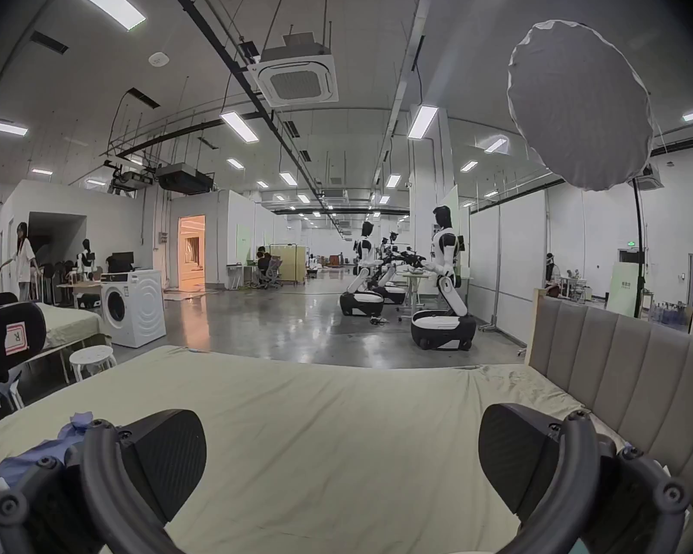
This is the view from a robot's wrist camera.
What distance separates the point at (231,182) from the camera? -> about 8.85 metres
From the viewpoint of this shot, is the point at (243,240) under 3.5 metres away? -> no
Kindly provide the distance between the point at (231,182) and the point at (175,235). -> about 3.30 metres
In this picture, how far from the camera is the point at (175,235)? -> about 6.88 metres
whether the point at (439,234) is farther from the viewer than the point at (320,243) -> no
